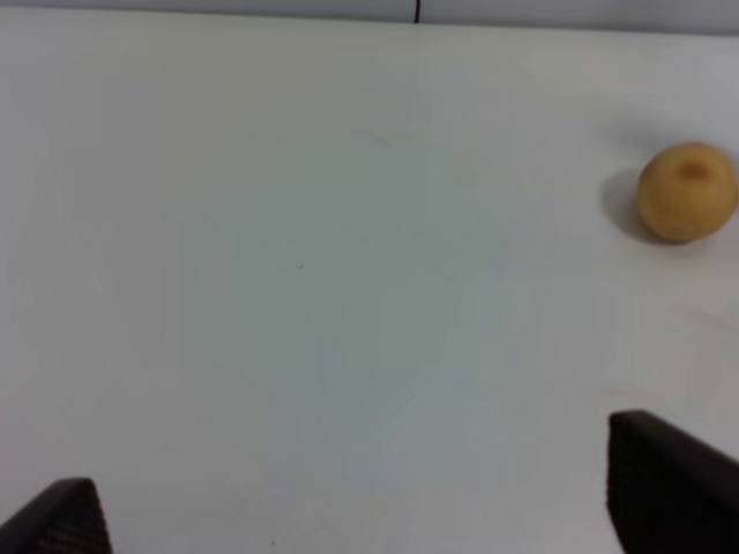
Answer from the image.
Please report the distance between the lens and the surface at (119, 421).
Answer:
About 407 millimeters
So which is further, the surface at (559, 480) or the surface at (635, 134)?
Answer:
The surface at (635, 134)
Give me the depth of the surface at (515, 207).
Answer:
About 528 millimeters
